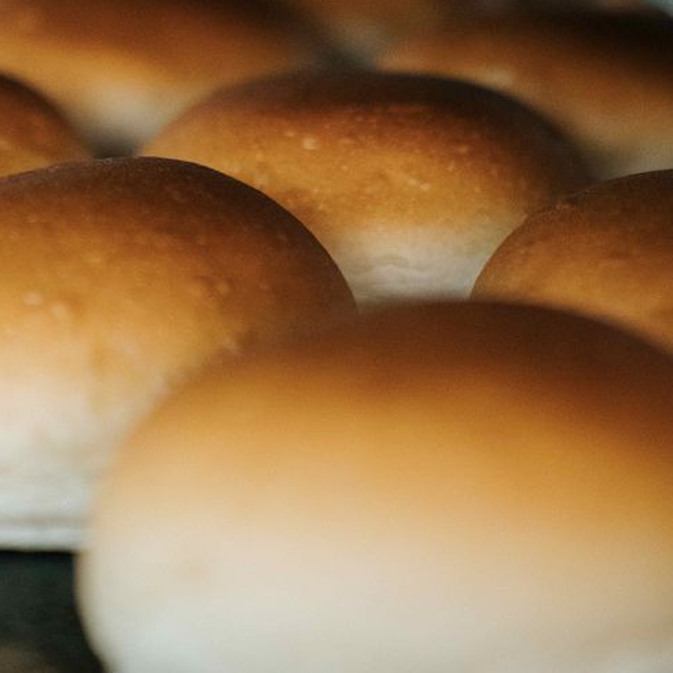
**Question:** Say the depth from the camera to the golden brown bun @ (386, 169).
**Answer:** Maybe 48.3cm.

